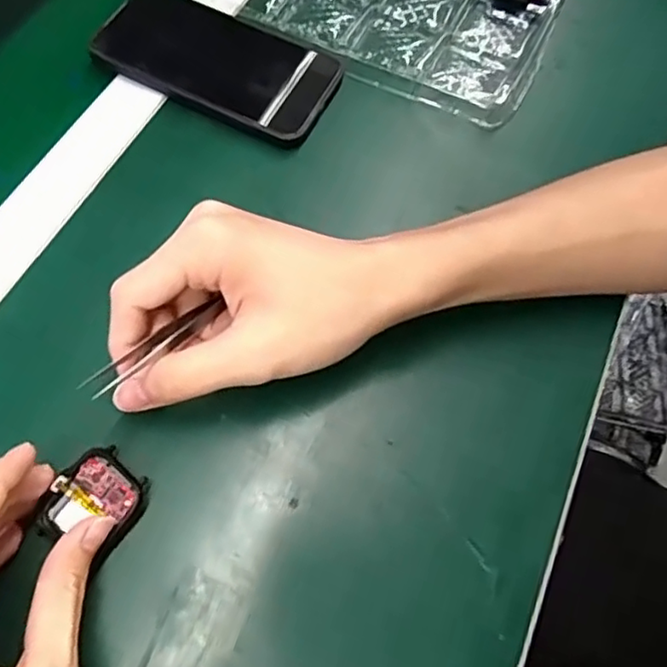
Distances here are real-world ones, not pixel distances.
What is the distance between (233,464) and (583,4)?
0.41 m

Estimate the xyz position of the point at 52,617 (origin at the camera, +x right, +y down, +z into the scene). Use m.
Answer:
(-0.108, 0.107, 0.244)

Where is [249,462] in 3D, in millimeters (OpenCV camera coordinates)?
(-42, 61, 314)

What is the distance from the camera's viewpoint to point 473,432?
0.33 meters

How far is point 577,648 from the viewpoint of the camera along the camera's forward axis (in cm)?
48.7

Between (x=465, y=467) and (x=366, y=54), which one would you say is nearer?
(x=465, y=467)

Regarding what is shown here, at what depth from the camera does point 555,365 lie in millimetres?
340

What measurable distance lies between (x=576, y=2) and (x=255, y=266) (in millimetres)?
353

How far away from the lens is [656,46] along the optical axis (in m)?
0.50

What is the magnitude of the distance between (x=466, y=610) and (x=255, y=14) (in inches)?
14.60

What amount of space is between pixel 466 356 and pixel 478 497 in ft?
0.22

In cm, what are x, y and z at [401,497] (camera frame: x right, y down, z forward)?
(2.9, 7.4, 31.7)

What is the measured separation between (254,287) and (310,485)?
0.10 m

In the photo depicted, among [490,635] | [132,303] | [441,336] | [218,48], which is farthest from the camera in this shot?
[218,48]

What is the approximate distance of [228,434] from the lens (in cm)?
32.2

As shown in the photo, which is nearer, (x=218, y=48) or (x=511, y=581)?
(x=511, y=581)

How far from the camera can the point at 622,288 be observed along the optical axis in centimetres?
35.0

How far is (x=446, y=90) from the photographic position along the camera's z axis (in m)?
0.41

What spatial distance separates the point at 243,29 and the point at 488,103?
17.1 centimetres

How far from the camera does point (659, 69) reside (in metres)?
0.51

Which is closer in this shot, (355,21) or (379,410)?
(379,410)

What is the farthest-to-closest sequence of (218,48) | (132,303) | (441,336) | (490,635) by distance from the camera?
(218,48) > (441,336) > (490,635) > (132,303)

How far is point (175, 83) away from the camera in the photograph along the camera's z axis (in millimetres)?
381
